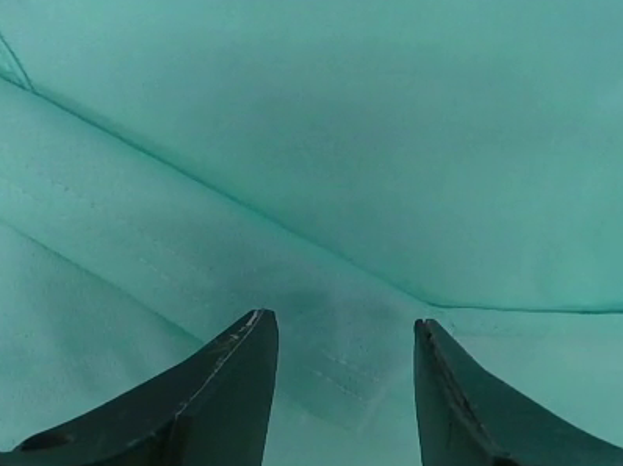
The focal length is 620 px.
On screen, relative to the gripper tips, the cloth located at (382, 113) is higher.
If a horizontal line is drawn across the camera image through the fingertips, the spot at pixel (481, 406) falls below it.
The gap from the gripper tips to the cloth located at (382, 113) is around 6.8 centimeters.
